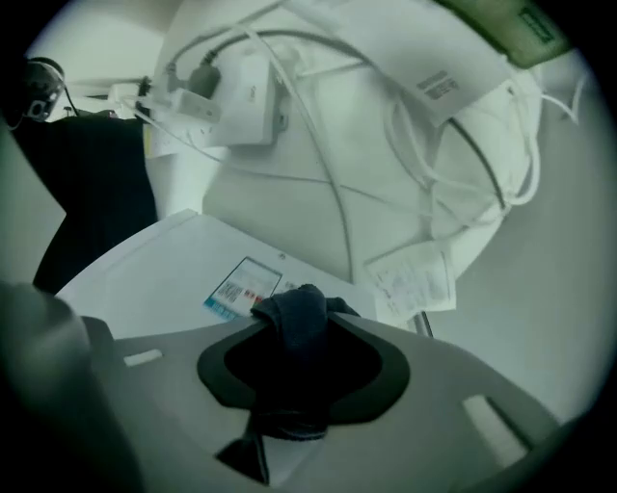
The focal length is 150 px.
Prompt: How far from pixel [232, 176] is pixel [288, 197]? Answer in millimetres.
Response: approx. 79 millimetres

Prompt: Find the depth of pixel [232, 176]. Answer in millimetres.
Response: approx. 160 millimetres

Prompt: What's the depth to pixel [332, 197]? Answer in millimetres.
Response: approx. 146 millimetres

